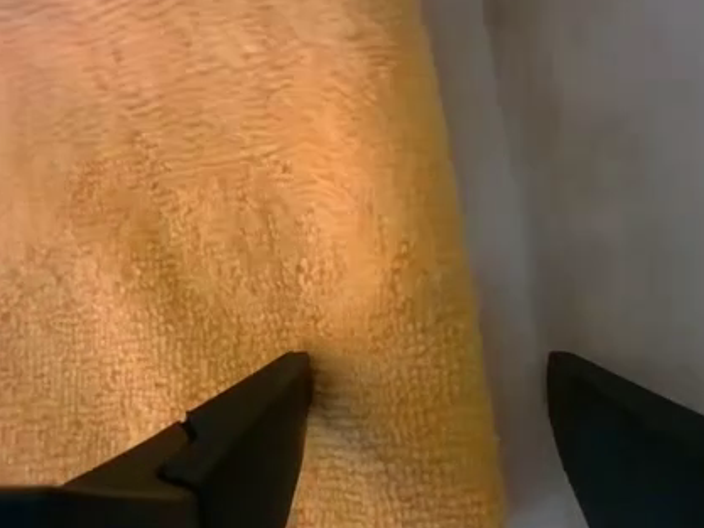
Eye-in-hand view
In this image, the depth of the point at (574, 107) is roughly 10.5cm.
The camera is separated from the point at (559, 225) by 10.3cm.
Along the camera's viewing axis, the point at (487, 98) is 10.9cm out.
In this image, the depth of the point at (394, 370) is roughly 9.8cm.
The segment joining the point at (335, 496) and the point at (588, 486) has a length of 4.4cm.
